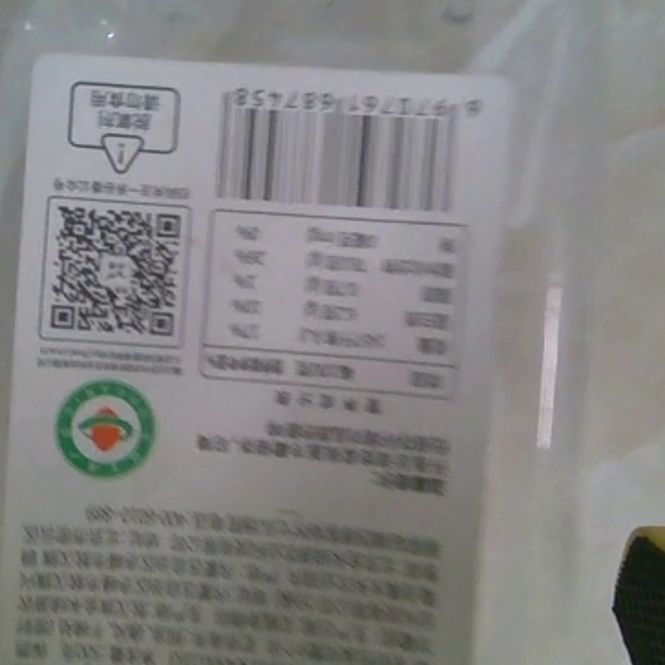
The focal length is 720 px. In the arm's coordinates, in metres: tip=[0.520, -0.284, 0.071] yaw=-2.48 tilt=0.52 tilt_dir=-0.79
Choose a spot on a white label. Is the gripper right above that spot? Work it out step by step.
White label: pixel (254, 358)
Spot straight below the gripper: (262, 558)
Offset right in the picture ≈ -0.001 m
Offset up in the picture ≈ 0.026 m
Picture right, in the arm's axes = (cos(yaw), sin(yaw)) = (cos(-2.48), sin(-2.48)) = (-0.789, -0.614)
Picture up, in the arm's axes = (-sin(yaw), cos(yaw)) = (0.614, -0.789)
Move = offset right × picture right + offset up × picture up = -0.001 × (-0.789, -0.614) + 0.026 × (0.614, -0.789) = (0.017, -0.020) m
New position = tip + move = (0.520, -0.284) + (0.017, -0.020) = (0.537, -0.304) m
Distance to move = √(0.017² + (-0.020)²) = 0.026 m
Lined up (within 0.02 m)? 0.026 ≥ 0.02, so no
